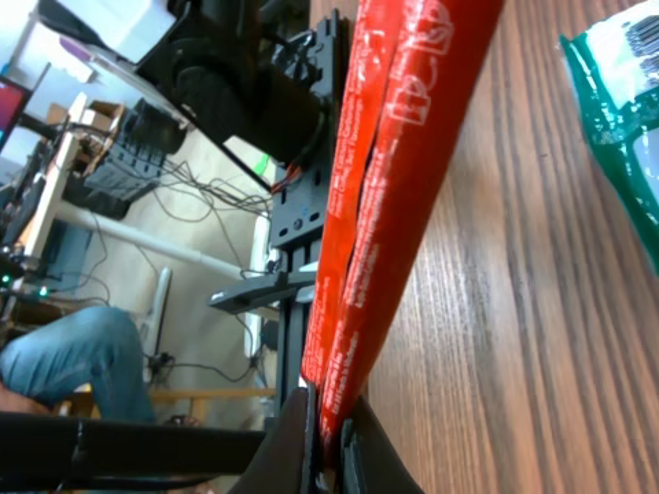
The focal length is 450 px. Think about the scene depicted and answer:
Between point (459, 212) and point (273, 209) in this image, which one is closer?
point (459, 212)

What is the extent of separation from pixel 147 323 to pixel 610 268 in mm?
2181

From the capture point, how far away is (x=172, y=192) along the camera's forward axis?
2621mm

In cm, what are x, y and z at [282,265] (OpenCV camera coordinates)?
(-3.7, 1.5, 35.4)

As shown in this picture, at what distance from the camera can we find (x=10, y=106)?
1.234 metres

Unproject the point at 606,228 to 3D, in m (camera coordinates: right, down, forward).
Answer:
(0.132, -0.009, 0.211)

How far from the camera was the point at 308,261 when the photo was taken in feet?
1.109

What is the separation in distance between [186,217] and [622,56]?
7.670 feet

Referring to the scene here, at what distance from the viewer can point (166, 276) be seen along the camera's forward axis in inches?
88.16

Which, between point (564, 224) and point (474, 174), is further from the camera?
point (474, 174)

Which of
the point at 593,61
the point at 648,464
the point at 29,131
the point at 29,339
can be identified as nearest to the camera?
the point at 648,464

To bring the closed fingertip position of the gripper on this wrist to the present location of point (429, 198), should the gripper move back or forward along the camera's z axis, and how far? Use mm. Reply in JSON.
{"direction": "back", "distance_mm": 34}

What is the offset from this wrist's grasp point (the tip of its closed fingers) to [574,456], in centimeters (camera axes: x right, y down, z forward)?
(10.5, 5.5, 9.4)

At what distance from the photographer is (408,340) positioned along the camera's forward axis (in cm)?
27.0

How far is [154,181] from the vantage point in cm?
268.5

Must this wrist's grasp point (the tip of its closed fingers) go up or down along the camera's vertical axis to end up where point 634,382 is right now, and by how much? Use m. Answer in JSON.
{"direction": "down", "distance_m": 0.021}

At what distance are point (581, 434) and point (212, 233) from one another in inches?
79.80

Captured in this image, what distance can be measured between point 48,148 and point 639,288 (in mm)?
1616

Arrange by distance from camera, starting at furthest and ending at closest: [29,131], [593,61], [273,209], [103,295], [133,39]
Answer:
1. [103,295]
2. [29,131]
3. [273,209]
4. [133,39]
5. [593,61]

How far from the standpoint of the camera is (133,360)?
3.339 ft

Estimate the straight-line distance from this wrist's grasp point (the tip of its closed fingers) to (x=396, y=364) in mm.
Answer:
184

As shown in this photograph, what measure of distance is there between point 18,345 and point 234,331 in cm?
82.7

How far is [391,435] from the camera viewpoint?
25.6 cm

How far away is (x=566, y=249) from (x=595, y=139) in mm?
54

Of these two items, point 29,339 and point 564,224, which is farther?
point 29,339

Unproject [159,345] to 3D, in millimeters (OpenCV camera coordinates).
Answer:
(-810, 470, 2123)

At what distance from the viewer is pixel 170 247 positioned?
5.638 feet
